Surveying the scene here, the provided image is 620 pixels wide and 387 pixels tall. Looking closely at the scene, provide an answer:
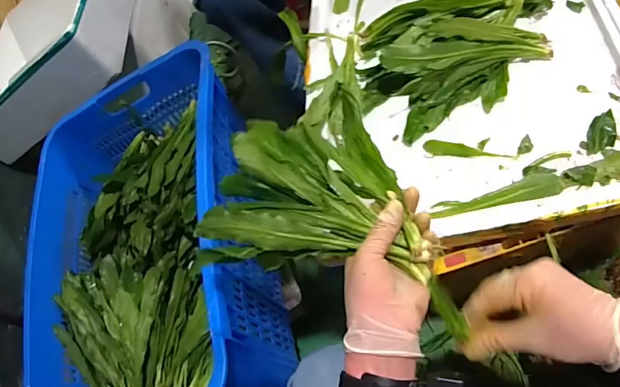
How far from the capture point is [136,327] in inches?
25.79

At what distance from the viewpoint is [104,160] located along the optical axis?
913mm

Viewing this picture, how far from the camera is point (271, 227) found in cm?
42.5

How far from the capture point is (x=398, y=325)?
359mm

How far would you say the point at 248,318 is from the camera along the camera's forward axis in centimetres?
61.7

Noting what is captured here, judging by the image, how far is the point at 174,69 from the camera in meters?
0.823

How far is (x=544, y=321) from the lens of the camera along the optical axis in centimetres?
28.8

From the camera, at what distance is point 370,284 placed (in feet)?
1.221

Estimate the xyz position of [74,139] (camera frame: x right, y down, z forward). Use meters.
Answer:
(-0.478, -0.107, 0.841)

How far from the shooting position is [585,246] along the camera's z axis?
0.618 metres
